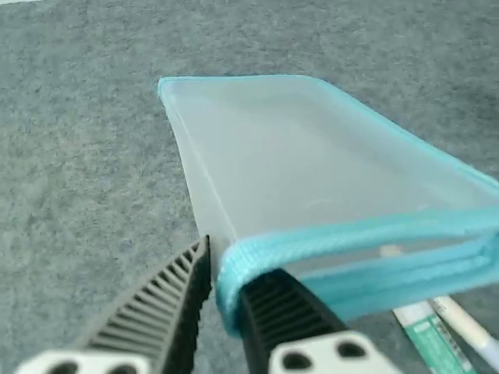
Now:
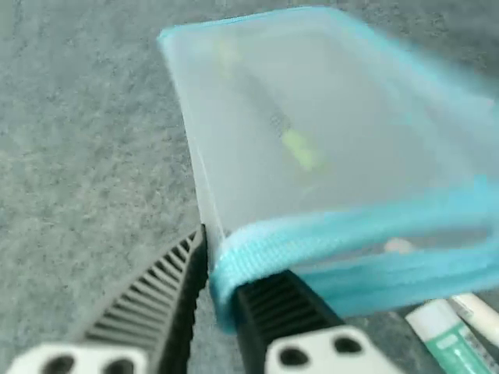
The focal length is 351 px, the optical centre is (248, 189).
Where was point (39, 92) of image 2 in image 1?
[109, 70]
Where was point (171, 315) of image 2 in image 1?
on the gripper
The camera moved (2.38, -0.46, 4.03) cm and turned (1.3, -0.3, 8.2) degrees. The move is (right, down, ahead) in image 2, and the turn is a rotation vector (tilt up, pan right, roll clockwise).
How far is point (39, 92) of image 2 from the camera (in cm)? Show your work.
Same point in image 1: (109, 70)
Lens distortion: small
With the camera's turn undone = (109, 70) rotated by (-1.3, 0.3, -8.2) degrees = (97, 100)
Disparity in x = 97 - 39 = 58 px
Pixels from centre = 97 - 248 = -151 px
Depth = (focal length · move right - pixels from centre · move ahead) / disparity = (351 · 2.38 - (-151) · 4.03) / 58 = (835.38 - (-608.53)) / 58 = 1443.91 / 58 = 24.9 cm
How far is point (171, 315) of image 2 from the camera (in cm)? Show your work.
Same point in image 1: it moves with the camera, so can't triangulate
Depth by eye ≈ 8.5 cm
